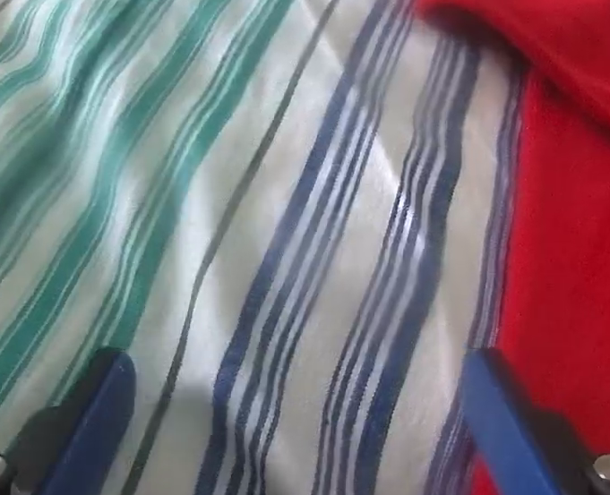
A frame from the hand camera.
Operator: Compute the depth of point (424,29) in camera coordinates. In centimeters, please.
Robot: 19.4
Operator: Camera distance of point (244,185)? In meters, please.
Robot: 0.146
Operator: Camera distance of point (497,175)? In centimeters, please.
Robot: 17.4
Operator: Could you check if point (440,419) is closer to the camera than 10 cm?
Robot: no
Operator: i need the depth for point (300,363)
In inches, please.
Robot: 5.1
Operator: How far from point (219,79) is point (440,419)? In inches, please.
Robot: 4.5
